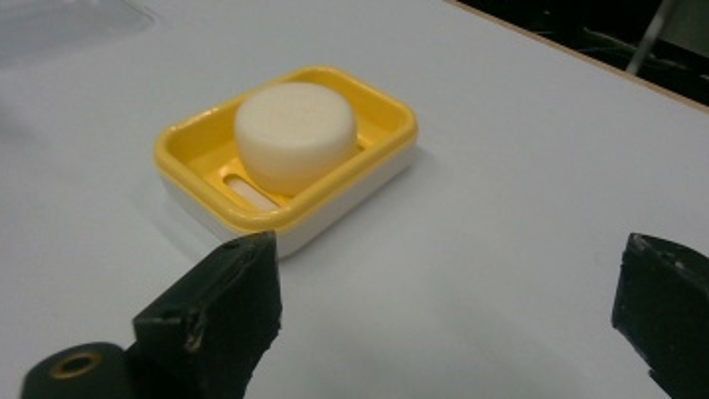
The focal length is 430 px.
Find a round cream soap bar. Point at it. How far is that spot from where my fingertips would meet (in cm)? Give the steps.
Where the fingertips would meet: pixel (438, 261), depth ≈ 11.2 cm
Round cream soap bar: pixel (295, 117), depth ≈ 22.5 cm
Forward = object depth - fingertip depth = 22.5 - 11.2 = 11.3 cm
Right of the fingertips ≈ -6.6 cm
Down from the fingertips ≈ -6.9 cm
Total distance = sqrt(forward^2 + right^2 + down^2) = sqrt(11.3^2 + (-6.6)^2 + (-6.9)^2) = 14.8 cm
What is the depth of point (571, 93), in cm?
37.2
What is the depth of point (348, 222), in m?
0.245
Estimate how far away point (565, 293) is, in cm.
23.0
